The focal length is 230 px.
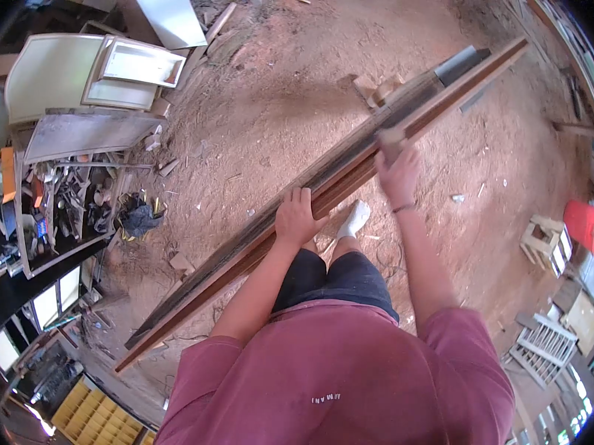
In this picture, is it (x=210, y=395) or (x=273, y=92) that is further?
(x=273, y=92)

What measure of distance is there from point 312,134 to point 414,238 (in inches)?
37.83

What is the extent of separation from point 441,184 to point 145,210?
6.617 ft

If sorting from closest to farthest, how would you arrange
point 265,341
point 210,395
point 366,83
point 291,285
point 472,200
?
point 210,395 < point 265,341 < point 291,285 < point 366,83 < point 472,200

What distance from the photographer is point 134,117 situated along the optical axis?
2.716 feet

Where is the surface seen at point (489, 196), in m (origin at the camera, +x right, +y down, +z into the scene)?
(1.378, -0.200, 1.197)

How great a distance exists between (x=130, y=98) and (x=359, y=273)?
5.388 ft

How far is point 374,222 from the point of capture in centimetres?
133.6

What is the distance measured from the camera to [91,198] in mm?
1161

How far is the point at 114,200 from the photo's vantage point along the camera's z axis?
1.289m

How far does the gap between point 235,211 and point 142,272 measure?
1055 millimetres

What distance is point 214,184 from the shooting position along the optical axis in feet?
4.435

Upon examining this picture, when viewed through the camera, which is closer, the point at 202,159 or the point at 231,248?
the point at 231,248

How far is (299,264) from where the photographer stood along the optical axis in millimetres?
710

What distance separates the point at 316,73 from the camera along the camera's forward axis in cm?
110.1

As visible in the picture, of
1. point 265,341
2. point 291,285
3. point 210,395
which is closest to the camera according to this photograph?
point 210,395

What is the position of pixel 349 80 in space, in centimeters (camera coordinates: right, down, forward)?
(30.2, -81.3, 109.9)

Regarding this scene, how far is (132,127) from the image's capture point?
91.7cm

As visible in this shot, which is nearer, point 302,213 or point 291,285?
point 302,213

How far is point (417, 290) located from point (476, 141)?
4.555 ft

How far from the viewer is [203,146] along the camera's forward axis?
1275mm

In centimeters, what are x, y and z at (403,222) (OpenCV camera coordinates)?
(23.6, -0.1, 46.9)

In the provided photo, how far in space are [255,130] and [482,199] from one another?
62.90 inches
